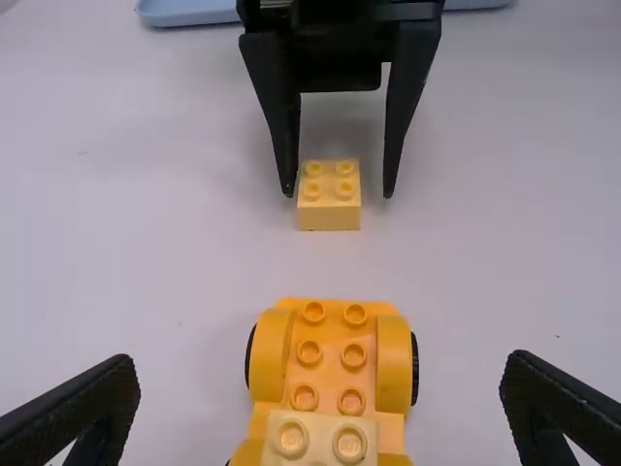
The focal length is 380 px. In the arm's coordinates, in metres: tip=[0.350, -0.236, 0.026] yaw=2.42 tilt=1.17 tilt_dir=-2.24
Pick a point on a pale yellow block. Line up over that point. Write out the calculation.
Pale yellow block: at (320, 442)
Going straight down, the gripper lands at: (330, 404)
Gap right in the picture ≈ -0.003 m
Gap up in the picture ≈ -0.010 m
Picture right, in the arm's axes = (cos(yaw), sin(yaw)) = (cos(2.42), sin(2.42)) = (-0.751, 0.661)
Picture up, in the arm's axes = (-sin(yaw), cos(yaw)) = (-0.661, -0.751)
Move = gap right · picture right + gap up · picture up = -0.003 · (-0.751, 0.661) + (-0.010) · (-0.661, -0.751) = (0.009, 0.006) m
Target = tip + move = (0.350, -0.236) + (0.009, 0.006) = (0.359, -0.230) m
Distance to move = √(0.009² + 0.006²) = 0.011 m
Lined up to begin with (within 0.02 m)? 0.011 < 0.02, so yes
